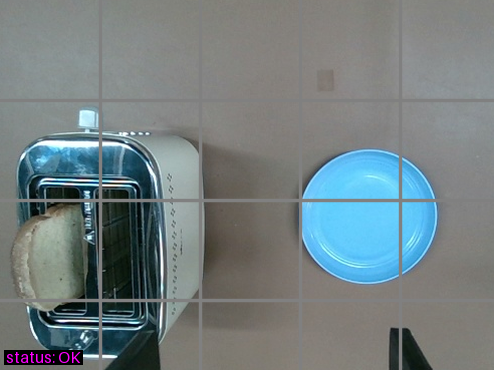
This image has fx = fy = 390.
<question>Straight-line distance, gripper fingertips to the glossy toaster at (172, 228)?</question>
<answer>~30.2 centimeters.</answer>
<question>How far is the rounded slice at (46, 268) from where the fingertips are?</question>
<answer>~32.7 centimeters.</answer>
